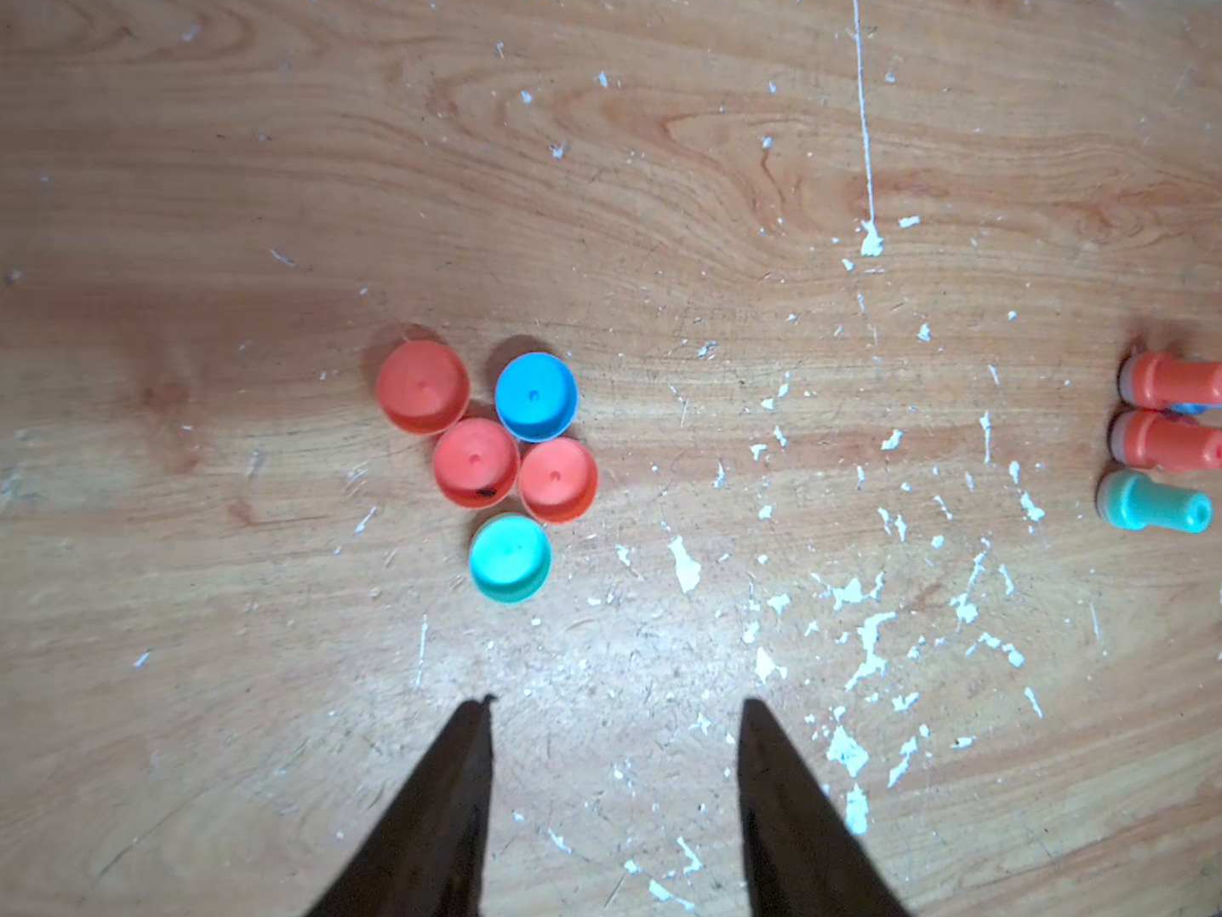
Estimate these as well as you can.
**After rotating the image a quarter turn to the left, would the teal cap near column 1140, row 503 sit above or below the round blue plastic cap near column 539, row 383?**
above

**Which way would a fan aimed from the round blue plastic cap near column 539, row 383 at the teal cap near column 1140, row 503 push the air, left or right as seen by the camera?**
right

